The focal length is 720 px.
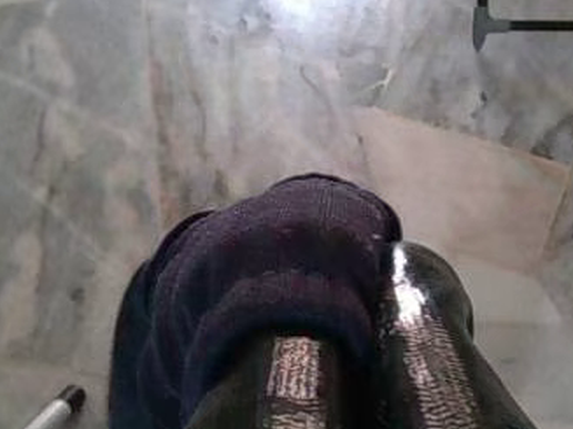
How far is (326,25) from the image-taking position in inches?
48.64

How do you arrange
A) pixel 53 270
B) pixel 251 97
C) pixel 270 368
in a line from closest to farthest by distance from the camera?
pixel 270 368 → pixel 53 270 → pixel 251 97

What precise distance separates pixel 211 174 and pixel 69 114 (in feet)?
0.894

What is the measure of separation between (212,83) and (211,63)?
4.9 cm

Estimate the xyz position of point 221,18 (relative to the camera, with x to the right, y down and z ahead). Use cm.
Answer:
(-11.1, -34.0, 126.8)

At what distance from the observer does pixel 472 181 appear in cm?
99.7

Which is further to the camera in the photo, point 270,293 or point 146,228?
point 146,228

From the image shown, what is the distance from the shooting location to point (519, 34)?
118.9 centimetres

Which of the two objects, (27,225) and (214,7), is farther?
(214,7)

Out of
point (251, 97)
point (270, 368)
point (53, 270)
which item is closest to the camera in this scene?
point (270, 368)

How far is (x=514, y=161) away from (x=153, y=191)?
0.513 metres

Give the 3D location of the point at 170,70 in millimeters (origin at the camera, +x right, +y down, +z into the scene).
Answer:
(-187, -233, 1188)

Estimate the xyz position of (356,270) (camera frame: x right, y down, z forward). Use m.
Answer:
(0.008, 0.006, 0.077)

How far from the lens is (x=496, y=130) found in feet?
3.464

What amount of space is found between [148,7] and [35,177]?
41.4cm

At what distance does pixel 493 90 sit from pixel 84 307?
2.240ft

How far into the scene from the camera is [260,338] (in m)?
0.068

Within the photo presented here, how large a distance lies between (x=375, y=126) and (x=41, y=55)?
589 millimetres

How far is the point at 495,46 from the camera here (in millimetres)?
1174

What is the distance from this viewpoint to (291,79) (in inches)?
45.51

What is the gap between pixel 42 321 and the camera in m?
0.908

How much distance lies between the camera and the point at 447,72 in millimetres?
1142

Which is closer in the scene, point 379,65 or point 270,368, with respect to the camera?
point 270,368
